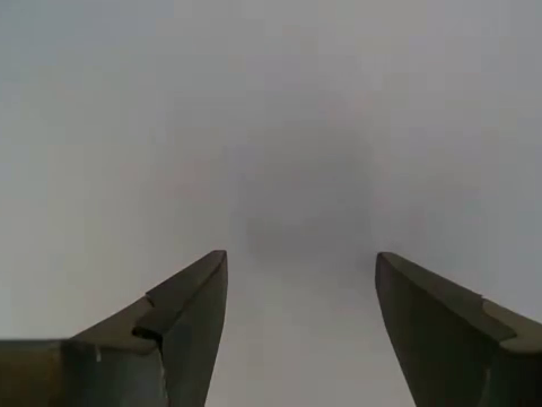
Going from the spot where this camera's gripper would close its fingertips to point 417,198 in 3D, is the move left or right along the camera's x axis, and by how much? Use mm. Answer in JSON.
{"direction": "right", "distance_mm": 35}

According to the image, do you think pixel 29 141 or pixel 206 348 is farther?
pixel 29 141

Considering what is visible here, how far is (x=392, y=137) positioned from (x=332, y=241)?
36mm

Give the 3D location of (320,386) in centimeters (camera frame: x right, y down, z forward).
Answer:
(1.6, 5.9, 11.8)

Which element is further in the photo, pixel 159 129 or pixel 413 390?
pixel 159 129

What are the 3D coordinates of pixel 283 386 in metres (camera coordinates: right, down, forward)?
(0.004, 0.060, 0.119)

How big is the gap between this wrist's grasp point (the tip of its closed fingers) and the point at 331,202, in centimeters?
2.2

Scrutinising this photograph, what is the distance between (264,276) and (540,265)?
82mm

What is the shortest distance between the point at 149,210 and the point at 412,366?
0.087 m

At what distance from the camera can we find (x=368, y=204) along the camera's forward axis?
0.111 m

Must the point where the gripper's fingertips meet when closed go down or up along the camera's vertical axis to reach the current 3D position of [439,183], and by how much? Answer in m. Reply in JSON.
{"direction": "up", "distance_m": 0.025}

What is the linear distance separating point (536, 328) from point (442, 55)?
0.077m

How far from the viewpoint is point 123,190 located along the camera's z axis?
0.388ft

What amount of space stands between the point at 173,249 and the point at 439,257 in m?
0.083

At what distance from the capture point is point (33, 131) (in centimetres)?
12.1

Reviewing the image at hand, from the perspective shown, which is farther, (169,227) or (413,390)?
(169,227)

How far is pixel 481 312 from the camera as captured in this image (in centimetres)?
6.9

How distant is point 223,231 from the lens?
0.116 m

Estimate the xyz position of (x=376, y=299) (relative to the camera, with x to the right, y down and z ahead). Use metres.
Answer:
(0.033, 0.030, 0.114)

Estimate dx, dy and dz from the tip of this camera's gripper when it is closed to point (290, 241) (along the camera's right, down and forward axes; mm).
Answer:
(-3, -7, 5)

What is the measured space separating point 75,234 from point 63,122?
3.7 cm

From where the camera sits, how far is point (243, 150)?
0.113 m

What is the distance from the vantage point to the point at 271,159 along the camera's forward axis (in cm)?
11.3

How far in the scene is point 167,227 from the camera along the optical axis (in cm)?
11.8

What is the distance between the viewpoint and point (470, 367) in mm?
64
